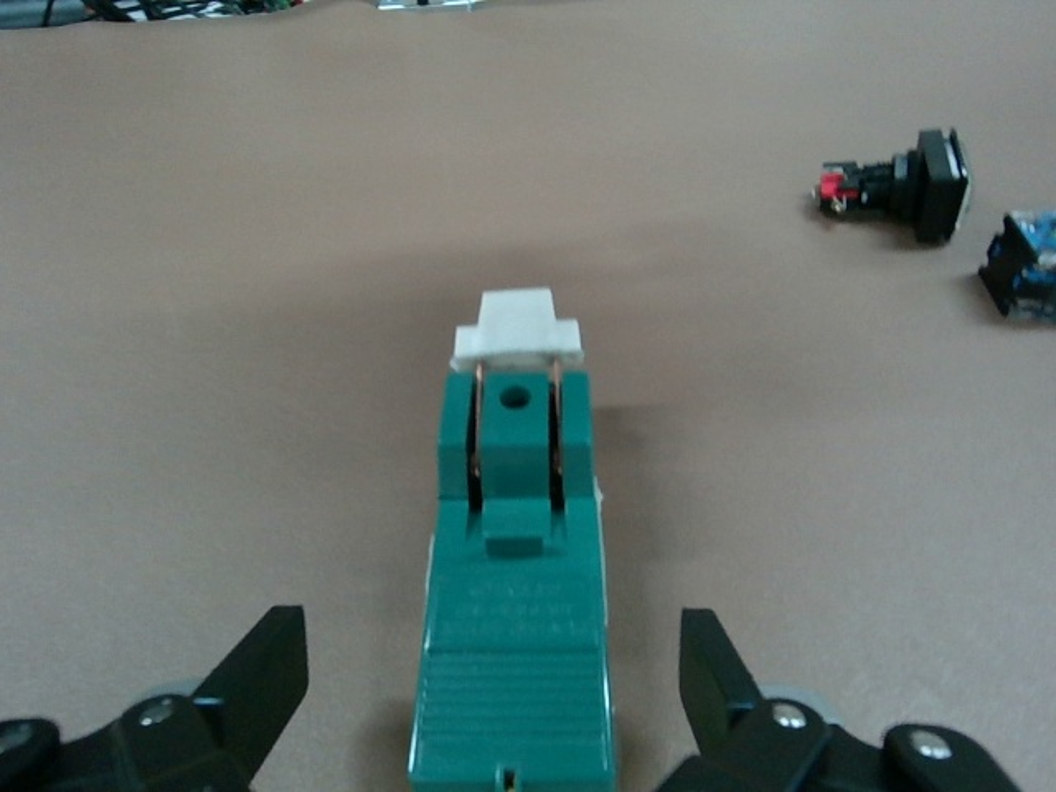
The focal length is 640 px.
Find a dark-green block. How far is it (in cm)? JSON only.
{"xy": [513, 627], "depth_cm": 14.8}
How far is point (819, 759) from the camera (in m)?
0.096
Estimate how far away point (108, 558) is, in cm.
19.9
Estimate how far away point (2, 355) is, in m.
0.268
